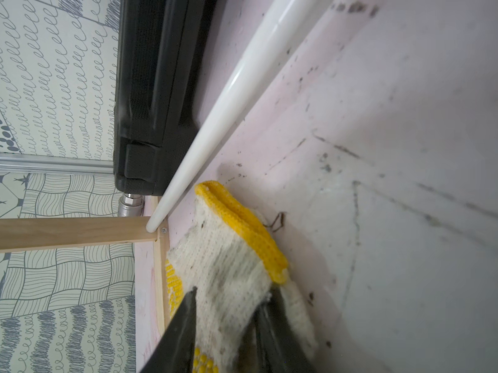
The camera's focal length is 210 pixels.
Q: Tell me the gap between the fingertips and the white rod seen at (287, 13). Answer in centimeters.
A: 10.8 cm
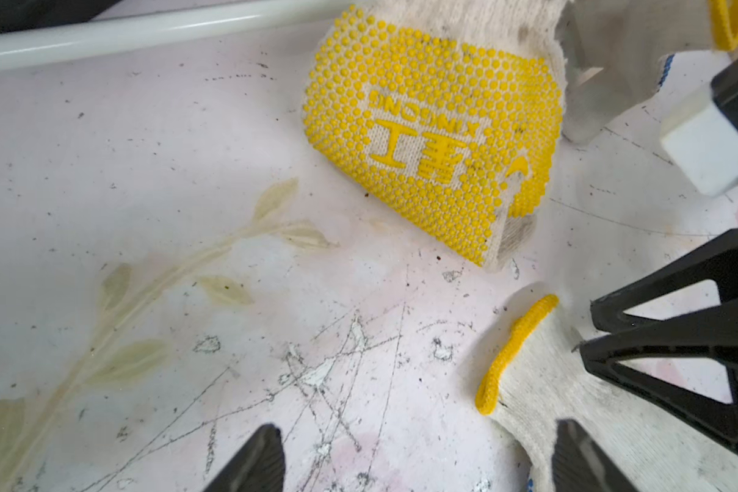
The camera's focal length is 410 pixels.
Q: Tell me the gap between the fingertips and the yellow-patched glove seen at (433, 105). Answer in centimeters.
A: 11.7 cm
